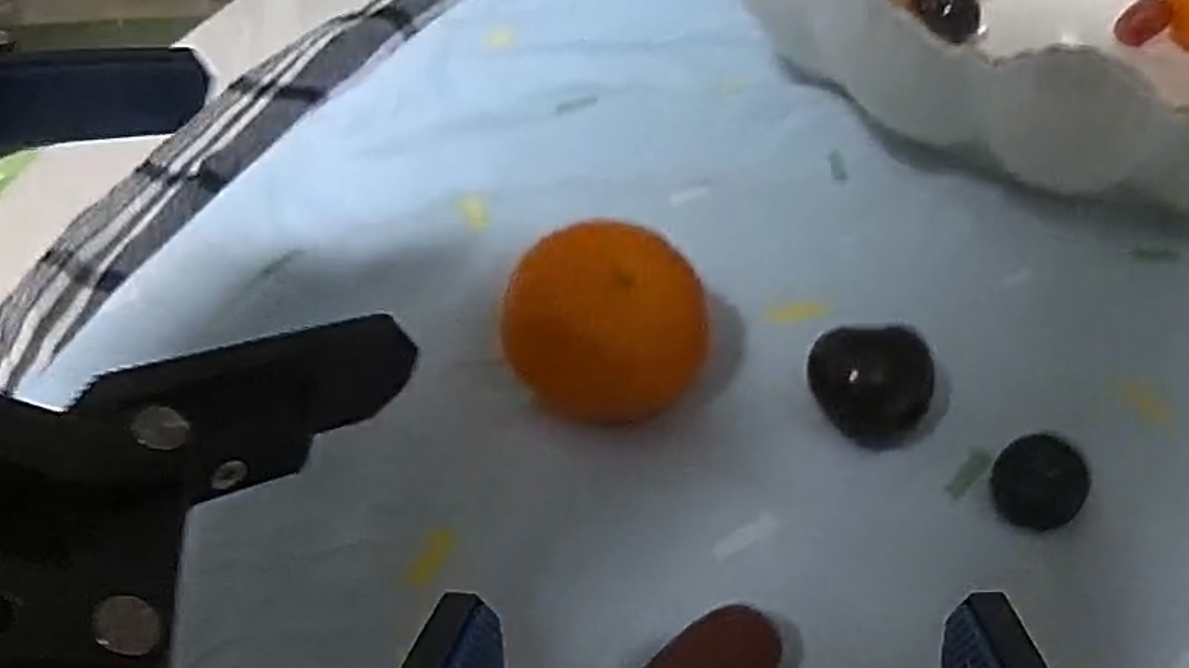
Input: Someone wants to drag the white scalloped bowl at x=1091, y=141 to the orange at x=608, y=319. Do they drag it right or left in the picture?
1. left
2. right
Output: 1
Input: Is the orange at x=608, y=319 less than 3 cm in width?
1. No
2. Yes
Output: 1
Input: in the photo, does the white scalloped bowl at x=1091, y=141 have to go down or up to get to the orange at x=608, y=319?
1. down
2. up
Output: 1
